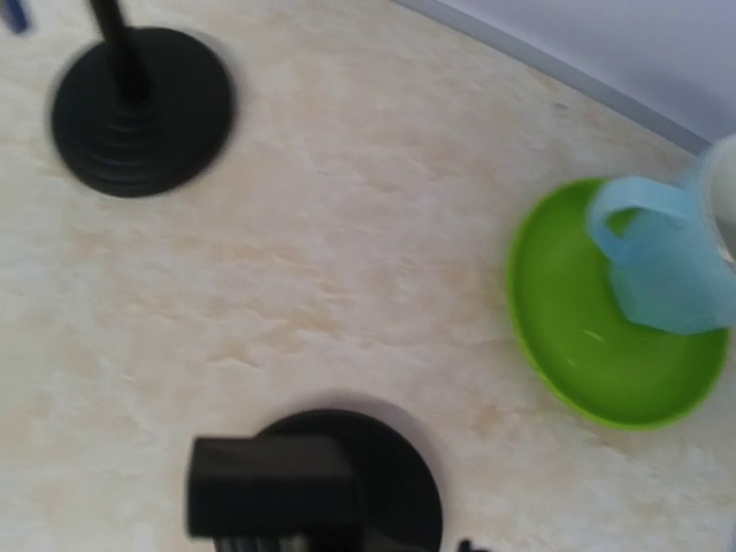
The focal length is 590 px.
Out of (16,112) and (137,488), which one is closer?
(137,488)

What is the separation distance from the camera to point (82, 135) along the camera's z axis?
0.308 metres

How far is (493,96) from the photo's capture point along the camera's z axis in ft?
1.222

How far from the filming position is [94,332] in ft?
0.960

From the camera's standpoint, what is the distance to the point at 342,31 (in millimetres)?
370

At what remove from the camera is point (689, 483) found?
31.2 cm

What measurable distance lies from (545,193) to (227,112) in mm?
199

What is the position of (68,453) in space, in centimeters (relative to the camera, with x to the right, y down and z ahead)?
(-14.9, 9.0, 27.3)

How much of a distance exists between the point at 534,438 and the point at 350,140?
0.662 ft

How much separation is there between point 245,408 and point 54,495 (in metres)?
0.108

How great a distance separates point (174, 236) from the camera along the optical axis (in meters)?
0.314

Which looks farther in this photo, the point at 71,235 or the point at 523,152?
the point at 523,152

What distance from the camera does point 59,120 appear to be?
312 mm

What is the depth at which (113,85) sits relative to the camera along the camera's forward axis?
0.315m

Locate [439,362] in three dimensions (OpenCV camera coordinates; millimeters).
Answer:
(42, 47, 314)

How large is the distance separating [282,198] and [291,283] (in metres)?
0.050

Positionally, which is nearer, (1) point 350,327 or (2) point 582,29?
(1) point 350,327

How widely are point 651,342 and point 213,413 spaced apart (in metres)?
0.254

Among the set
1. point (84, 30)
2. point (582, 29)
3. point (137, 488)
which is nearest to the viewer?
point (137, 488)

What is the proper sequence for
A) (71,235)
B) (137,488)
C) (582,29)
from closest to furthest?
1. (137,488)
2. (71,235)
3. (582,29)

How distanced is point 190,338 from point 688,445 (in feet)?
0.969

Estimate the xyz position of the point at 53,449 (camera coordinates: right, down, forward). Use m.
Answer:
(-0.157, 0.088, 0.272)

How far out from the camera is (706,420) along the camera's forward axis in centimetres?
32.6
